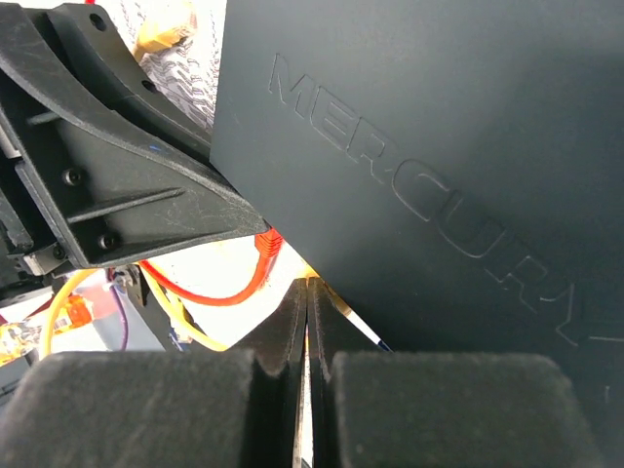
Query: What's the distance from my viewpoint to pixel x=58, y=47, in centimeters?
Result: The z-distance from the camera to pixel x=58, y=47 is 15.5 centimeters.
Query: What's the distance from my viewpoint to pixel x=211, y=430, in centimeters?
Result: The z-distance from the camera to pixel x=211, y=430 is 3.0 centimeters.
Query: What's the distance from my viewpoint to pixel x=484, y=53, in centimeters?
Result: The z-distance from the camera to pixel x=484, y=53 is 6.8 centimeters.
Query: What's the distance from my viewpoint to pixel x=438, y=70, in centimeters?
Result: The z-distance from the camera to pixel x=438, y=70 is 7.5 centimeters.
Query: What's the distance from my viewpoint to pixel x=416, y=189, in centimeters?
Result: The z-distance from the camera to pixel x=416, y=189 is 9.0 centimeters.
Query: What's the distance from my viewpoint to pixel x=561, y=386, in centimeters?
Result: The z-distance from the camera to pixel x=561, y=386 is 3.3 centimeters.
